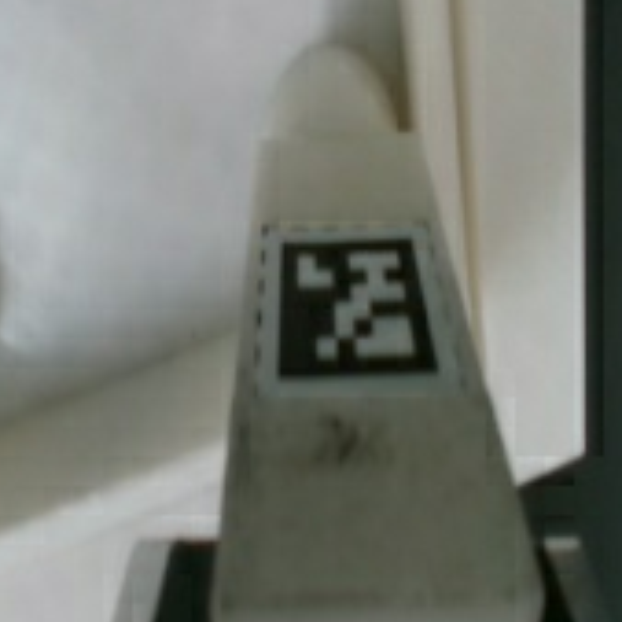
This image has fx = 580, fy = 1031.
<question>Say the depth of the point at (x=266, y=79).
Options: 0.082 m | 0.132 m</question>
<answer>0.132 m</answer>
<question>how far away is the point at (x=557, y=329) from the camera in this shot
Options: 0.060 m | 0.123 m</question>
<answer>0.123 m</answer>
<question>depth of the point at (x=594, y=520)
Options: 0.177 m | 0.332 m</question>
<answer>0.177 m</answer>
